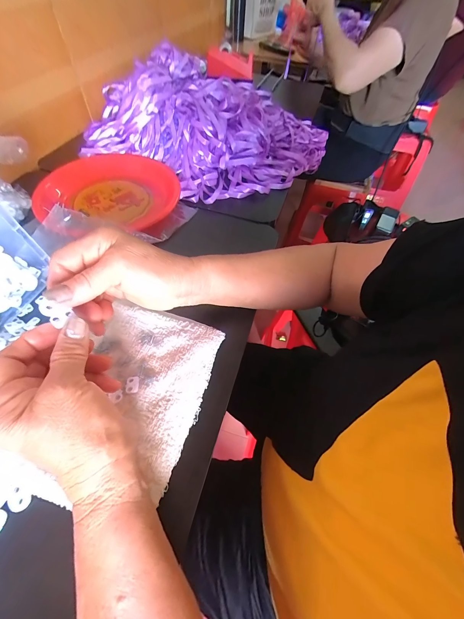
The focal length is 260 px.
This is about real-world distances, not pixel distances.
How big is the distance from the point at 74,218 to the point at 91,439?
267mm

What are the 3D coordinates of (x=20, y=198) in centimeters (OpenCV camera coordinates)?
(-33.6, -17.7, 40.6)

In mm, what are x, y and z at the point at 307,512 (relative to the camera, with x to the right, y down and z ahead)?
(64, 172, 216)

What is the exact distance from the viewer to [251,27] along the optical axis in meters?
1.199

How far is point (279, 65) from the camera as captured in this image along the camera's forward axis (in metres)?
1.149

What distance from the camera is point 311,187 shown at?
1.141m

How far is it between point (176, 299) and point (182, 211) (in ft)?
0.850

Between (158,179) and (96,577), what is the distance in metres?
0.517

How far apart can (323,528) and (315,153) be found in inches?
25.36

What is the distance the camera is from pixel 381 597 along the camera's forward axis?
142mm

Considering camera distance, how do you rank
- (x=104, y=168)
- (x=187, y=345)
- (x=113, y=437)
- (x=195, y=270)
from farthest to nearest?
(x=104, y=168), (x=187, y=345), (x=195, y=270), (x=113, y=437)

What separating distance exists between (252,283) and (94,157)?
0.435m

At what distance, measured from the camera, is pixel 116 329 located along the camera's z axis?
11.89 inches

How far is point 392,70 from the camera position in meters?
0.748

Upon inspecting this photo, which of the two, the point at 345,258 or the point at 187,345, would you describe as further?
the point at 345,258

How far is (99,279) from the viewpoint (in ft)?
0.695

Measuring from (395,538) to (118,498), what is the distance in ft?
0.568

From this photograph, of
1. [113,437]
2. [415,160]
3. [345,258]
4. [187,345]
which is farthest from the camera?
[415,160]

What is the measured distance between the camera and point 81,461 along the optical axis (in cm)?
16.0

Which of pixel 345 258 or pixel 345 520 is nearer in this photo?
pixel 345 520

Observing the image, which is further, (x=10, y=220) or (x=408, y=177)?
(x=408, y=177)

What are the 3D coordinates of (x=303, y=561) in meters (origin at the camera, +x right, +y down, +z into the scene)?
(0.057, 0.199, 0.202)

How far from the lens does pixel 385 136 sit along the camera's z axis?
913 mm
